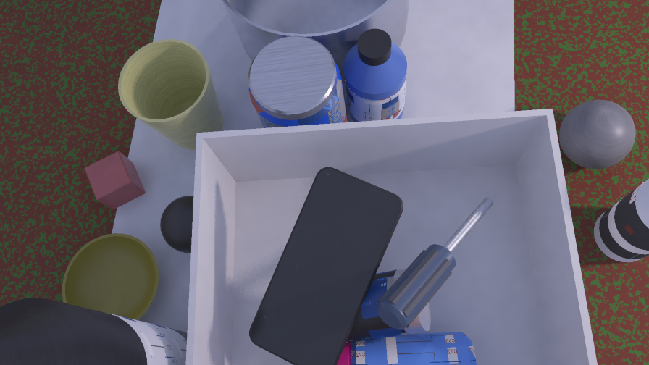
How much distance separates the camera from the ball seen at (597, 134)?
A: 0.525 m
B: 0.962 m
A
Of the cup seen at (171, 91) and the bottle seen at (375, 77), which lies nearer to the camera?
A: the bottle
B: the cup
A
Guess how far the jar seen at (296, 84) is from the lens.
A: 0.807 m
B: 0.497 m
B
Depth estimate for point (502, 347), please.
A: 0.807 m
B: 0.528 m
B
What distance separates point (592, 363) from the camera?
A: 0.242 m
B: 0.143 m
C: 0.409 m
C
Camera-to-point (373, 122) range?
A: 0.485 m
B: 0.334 m
A
Figure out whether point (328, 201) or point (163, 103) is nearer the camera.
A: point (163, 103)
B: point (328, 201)
B
How far away from the viewer does point (460, 140) sit?
A: 0.517 m
B: 0.239 m
A
